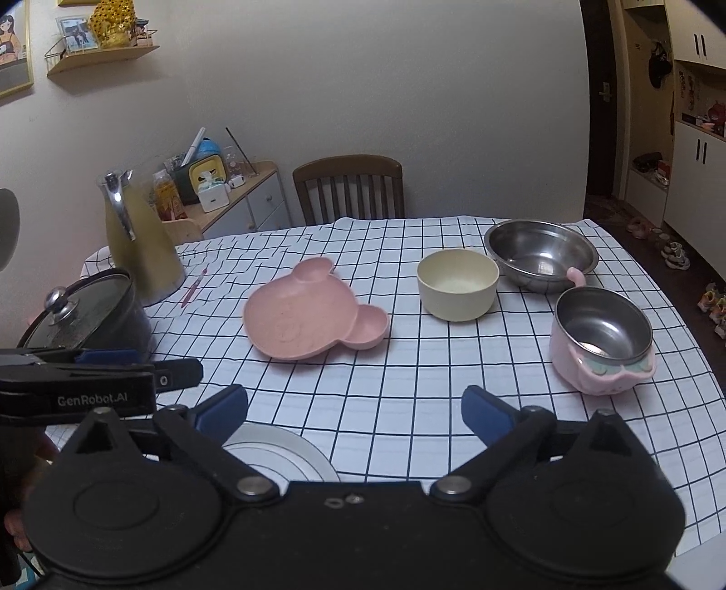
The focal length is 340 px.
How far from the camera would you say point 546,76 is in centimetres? 87.2
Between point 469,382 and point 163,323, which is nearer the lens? point 469,382
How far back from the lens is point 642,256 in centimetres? 166.6
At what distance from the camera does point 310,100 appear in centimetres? 109.6
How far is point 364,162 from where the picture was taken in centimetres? 116.2
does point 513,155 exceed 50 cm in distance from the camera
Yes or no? Yes.
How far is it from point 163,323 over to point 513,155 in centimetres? 126.6
